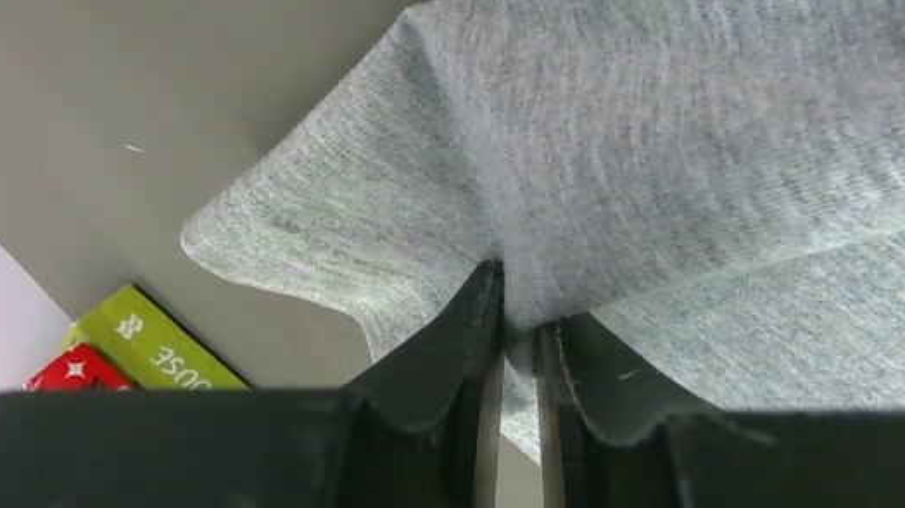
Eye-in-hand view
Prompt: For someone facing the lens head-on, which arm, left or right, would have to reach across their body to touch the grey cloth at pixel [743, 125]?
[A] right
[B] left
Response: A

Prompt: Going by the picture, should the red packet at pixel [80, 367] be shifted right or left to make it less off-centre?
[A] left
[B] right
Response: B

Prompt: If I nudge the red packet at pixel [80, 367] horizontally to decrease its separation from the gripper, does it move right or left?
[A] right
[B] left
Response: A

